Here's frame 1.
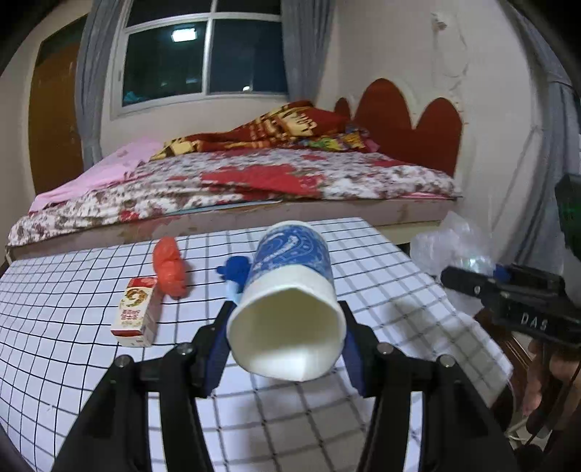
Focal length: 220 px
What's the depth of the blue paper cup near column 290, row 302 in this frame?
8.6cm
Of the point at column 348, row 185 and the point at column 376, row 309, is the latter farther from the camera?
No
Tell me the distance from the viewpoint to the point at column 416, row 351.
23.0cm
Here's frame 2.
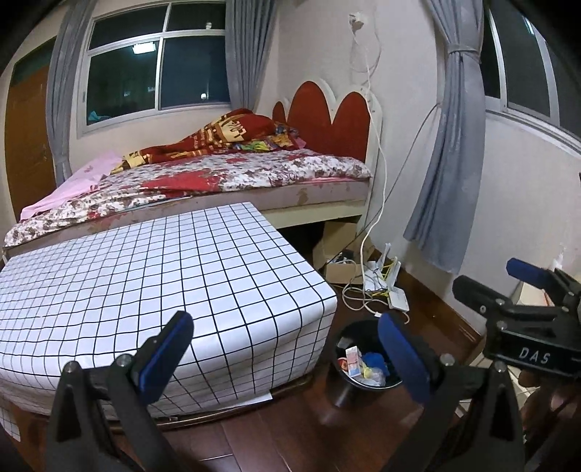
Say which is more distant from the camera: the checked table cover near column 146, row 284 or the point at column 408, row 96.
The point at column 408, row 96
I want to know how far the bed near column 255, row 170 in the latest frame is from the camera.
88.0cm
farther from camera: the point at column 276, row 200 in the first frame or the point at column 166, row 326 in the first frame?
The point at column 276, row 200 in the first frame
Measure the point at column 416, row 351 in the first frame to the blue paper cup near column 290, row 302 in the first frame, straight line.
25.1cm
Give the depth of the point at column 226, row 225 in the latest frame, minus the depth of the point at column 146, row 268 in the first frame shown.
25.7cm
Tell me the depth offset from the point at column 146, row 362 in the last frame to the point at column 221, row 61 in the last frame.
154.8cm
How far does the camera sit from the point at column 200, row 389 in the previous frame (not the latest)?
6.1cm
